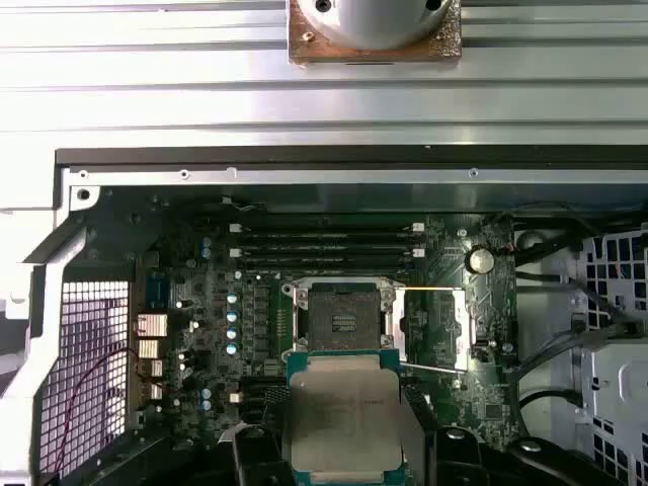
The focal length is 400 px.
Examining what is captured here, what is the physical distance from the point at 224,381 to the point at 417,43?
1.110ft

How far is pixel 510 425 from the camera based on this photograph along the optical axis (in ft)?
1.062

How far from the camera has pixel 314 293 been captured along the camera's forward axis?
0.333m

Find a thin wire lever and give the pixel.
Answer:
[436,369]

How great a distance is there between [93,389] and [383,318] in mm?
212

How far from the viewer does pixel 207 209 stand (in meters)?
0.321

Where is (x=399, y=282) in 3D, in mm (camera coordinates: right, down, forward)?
(64, 30, 333)

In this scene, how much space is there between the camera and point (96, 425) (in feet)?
0.849

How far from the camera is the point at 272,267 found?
0.336m

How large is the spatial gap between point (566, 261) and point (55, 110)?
1.579 feet

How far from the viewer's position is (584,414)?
0.333 meters

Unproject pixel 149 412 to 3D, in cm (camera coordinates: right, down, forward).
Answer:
(-13.7, 13.2, 31.7)

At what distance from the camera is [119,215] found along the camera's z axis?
0.777 feet

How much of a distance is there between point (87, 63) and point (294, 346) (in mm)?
322

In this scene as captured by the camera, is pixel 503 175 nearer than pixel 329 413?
No

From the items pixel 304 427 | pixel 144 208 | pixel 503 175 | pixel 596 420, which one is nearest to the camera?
pixel 304 427

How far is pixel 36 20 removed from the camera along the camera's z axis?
37.3cm

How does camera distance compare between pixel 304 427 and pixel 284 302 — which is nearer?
pixel 304 427

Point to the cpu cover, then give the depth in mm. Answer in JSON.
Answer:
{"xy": [434, 325], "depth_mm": 331}
